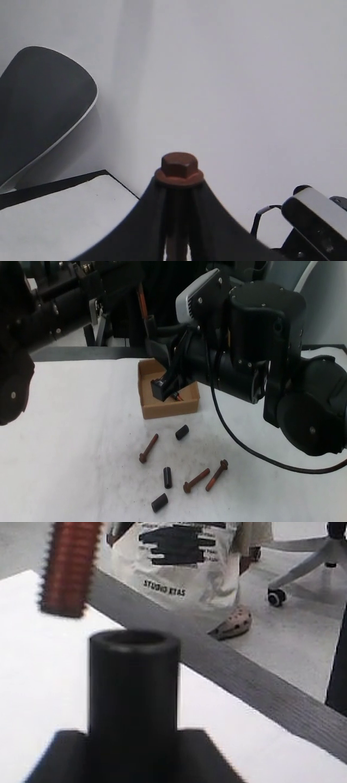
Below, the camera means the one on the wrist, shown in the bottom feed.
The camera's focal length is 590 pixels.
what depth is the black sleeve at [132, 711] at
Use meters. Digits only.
0.109
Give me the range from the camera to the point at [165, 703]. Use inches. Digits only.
4.4
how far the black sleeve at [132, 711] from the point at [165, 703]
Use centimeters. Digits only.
0.7
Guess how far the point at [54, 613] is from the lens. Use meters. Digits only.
0.099
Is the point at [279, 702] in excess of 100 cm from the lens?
no
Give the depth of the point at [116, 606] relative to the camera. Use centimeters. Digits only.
70.4
